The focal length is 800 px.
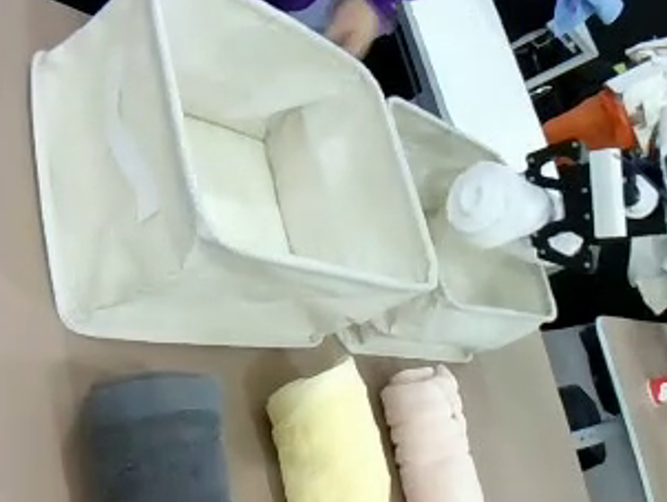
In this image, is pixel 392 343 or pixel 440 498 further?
pixel 392 343

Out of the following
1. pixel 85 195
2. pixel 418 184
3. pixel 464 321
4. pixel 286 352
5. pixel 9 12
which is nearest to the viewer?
pixel 85 195

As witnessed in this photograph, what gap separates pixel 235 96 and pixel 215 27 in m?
0.092

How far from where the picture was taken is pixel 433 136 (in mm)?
870

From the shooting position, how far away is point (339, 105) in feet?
2.350

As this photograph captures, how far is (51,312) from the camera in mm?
484

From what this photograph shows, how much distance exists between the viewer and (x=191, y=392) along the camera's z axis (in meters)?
0.444

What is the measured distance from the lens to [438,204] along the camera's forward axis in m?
0.986

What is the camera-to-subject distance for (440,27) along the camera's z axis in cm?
152.7

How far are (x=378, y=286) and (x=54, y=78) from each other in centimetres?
27.5

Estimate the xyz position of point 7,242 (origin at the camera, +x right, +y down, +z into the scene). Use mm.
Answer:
(-204, -8, 476)

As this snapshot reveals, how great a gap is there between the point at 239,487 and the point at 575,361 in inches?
87.56

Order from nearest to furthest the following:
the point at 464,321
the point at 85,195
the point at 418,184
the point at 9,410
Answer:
1. the point at 9,410
2. the point at 85,195
3. the point at 464,321
4. the point at 418,184

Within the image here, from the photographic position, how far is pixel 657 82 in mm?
3118

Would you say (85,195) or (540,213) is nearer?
(85,195)

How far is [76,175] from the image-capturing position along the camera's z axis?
507 mm

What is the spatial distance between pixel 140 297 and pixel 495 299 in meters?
0.560

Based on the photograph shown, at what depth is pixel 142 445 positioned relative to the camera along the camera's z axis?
1.374 ft

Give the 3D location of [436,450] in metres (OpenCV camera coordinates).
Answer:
(0.093, 0.179, 0.706)

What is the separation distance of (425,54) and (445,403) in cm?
84.2

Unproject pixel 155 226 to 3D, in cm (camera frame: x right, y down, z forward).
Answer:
(-10.4, -1.5, 46.4)

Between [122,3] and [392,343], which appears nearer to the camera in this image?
[122,3]

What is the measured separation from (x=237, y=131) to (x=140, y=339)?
254 millimetres
